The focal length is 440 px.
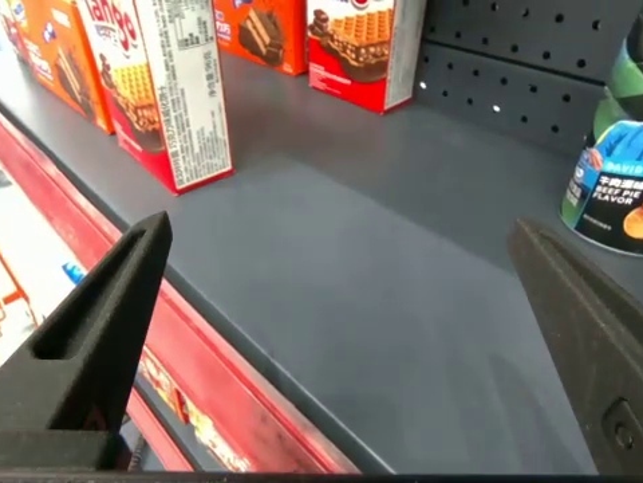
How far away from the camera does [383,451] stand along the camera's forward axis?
0.176 metres

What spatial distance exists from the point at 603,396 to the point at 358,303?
15.3 centimetres

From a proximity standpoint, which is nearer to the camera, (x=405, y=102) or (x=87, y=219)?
(x=87, y=219)

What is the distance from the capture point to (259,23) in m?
0.468

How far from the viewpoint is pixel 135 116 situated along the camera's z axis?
11.25 inches

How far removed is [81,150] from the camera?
343 mm

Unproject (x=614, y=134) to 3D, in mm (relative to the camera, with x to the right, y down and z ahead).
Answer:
(163, -59, 248)

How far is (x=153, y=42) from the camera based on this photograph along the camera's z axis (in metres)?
0.233

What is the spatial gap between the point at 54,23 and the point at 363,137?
262mm

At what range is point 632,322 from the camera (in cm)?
8.8

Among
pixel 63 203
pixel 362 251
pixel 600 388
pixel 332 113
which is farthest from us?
pixel 332 113

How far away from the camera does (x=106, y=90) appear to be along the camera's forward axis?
1.024 feet

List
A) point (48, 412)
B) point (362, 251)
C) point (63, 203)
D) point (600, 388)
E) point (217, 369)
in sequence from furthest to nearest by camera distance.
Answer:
point (63, 203)
point (362, 251)
point (217, 369)
point (600, 388)
point (48, 412)

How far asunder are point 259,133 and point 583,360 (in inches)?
12.60

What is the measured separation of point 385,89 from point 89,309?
13.83 inches

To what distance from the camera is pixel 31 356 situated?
0.244ft

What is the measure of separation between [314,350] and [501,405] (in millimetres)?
86

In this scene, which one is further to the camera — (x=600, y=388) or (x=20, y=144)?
(x=20, y=144)

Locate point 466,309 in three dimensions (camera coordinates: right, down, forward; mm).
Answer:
(77, 36, 235)

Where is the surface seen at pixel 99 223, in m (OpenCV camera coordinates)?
(-0.142, -0.012, 0.279)

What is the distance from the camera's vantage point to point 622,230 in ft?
0.882

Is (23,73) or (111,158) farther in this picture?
(23,73)

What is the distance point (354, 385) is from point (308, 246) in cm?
9.5
